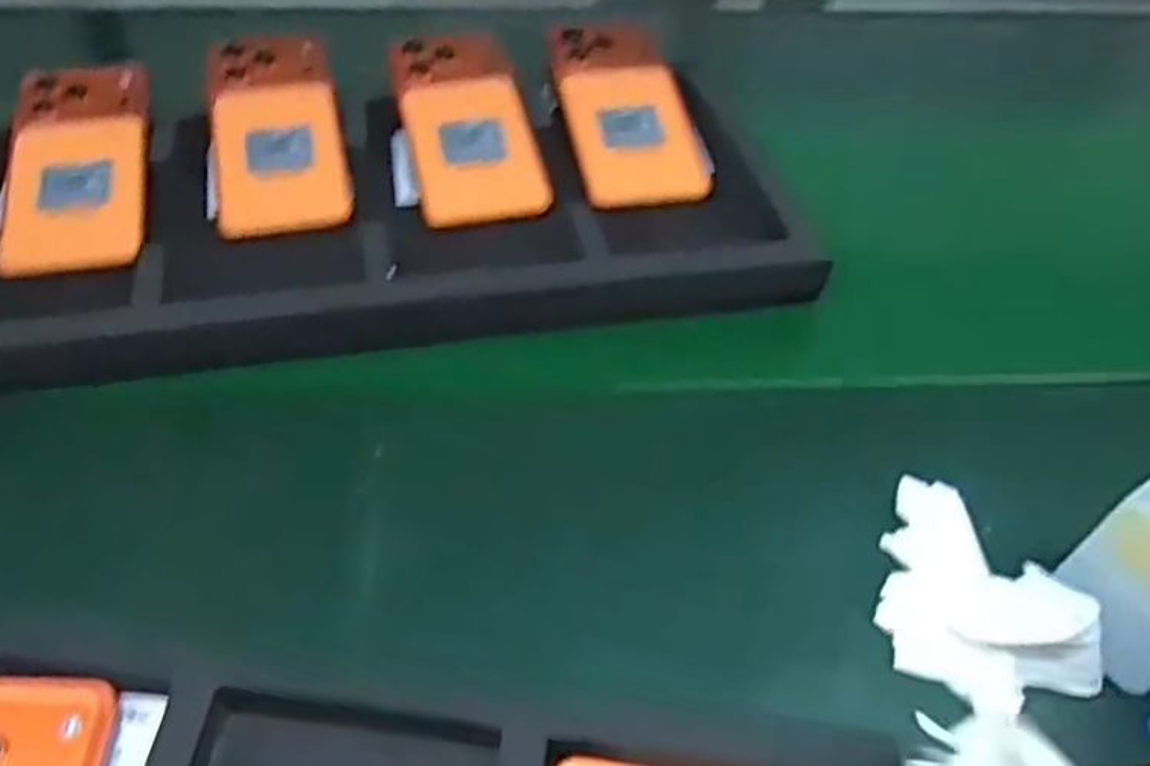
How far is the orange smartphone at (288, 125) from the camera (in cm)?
56.9
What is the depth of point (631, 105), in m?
0.60
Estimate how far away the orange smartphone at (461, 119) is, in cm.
58.3
